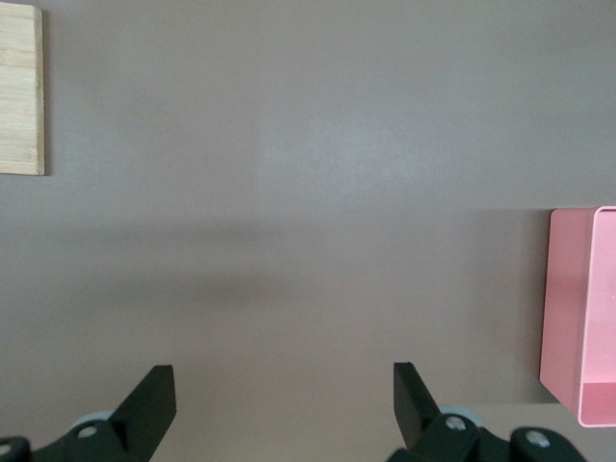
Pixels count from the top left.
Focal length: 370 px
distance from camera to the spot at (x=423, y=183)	58.8 cm
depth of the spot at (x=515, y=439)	9.7 cm
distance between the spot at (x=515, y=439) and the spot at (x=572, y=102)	65.5 cm
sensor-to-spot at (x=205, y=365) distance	60.8 cm
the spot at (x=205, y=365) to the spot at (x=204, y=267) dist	16.4 cm
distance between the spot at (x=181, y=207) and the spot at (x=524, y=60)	57.7 cm
